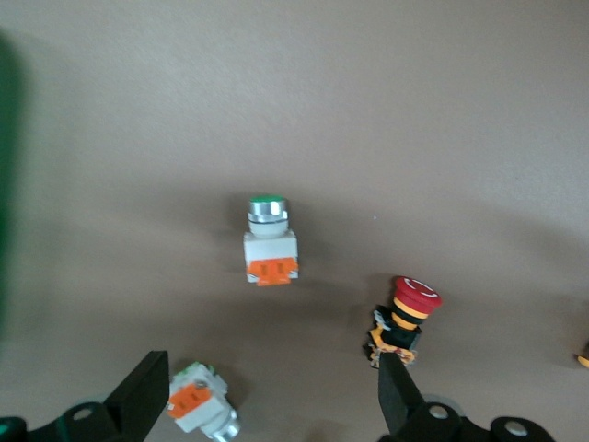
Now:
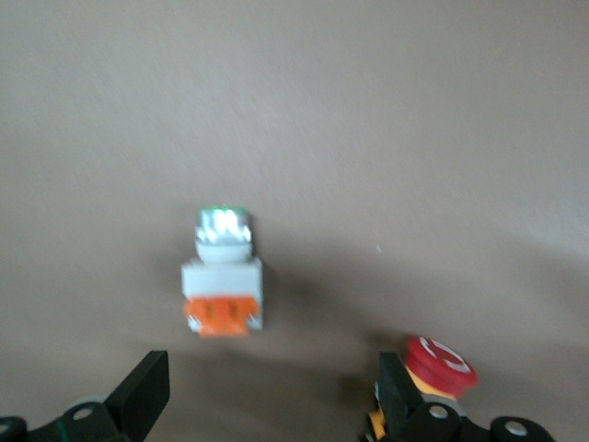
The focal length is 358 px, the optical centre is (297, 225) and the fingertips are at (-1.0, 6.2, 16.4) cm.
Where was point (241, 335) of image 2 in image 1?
[285, 282]
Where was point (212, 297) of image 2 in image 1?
[265, 260]
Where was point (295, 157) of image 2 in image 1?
[313, 153]
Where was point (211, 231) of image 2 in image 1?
[260, 214]
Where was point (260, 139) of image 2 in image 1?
[287, 142]
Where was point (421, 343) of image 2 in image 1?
[405, 281]
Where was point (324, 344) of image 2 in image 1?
[338, 285]
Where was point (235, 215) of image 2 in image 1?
[276, 202]
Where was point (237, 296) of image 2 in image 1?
[282, 257]
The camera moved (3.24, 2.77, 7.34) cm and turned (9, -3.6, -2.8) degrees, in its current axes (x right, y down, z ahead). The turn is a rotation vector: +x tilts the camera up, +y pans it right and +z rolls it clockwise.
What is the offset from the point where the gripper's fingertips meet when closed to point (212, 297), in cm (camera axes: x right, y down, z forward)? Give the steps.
Same point in image 1: (265, 260)
Lens distortion: small
Corrected for the turn = (265, 260) rotated by (-9, 3.6, 2.8) degrees = (284, 317)
Disparity in x = 284 − 212 = 72 px
Pixels from centre = 284 − 297 = -13 px
Depth = (focal length × move right − pixels from centre × move ahead) / disparity = (358 × 3.24 − (-13) × 7.34) / 72 = (1159.92 − (-95.42)) / 72 = 1255.34 / 72 = 17.4 cm
Right of the camera = (x − centre x) × depth / focal length = (212 − 297) × 17.4 / 358 = -4.1 cm
Down from the camera = (y − centre y) × depth / focal length = (297 − 225) × 17.4 / 358 = 3.5 cm
From the fingertips = (right, down, depth) − fingertips = (-4.1, 3.5, 17.4) − (-1.0, 6.2, 16.4) = (-3.1, -2.7, 1.0) cm
Would the fingertips close on that exact spot? no
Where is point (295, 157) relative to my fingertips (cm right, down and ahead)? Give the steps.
Same point in image 1: (313, 153)
Lens distortion: small
Corrected for the turn = (313, 153) rotated by (-9, 3.6, 2.8) degrees = (337, 211)
Disparity in y = 211 − 157 = 54 px
Pixels from centre = 211 − 225 = -14 px
Depth = (focal length × move down − pixels from centre × move ahead) / disparity = (358 × 2.77 − (-14) × 7.34) / 54 = (991.66 − (-102.76)) / 54 = 1094.42 / 54 = 20.3 cm
Right of the camera = (x − centre x) × depth / focal length = (295 − 297) × 20.3 / 358 = -0.1 cm
Down from the camera = (y − centre y) × depth / focal length = (157 − 225) × 20.3 / 358 = -3.9 cm
From the fingertips = (right, down, depth) − fingertips = (-0.1, -3.9, 20.3) − (-1.0, 6.2, 16.4) = (0.9, -10.1, 3.9) cm
Would the fingertips close on that exact spot? no
